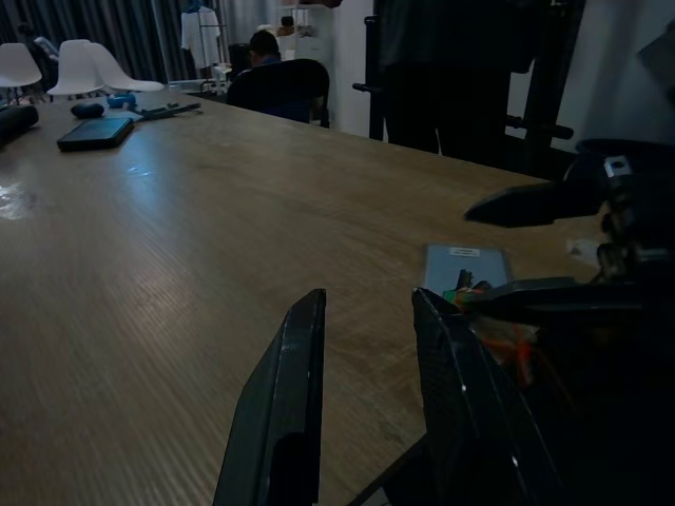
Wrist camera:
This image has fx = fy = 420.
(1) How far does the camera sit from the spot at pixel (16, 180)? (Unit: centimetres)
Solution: 49.1 centimetres
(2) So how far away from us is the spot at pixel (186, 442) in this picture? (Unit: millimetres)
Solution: 182 millimetres
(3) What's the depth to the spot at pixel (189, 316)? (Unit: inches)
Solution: 10.3 inches
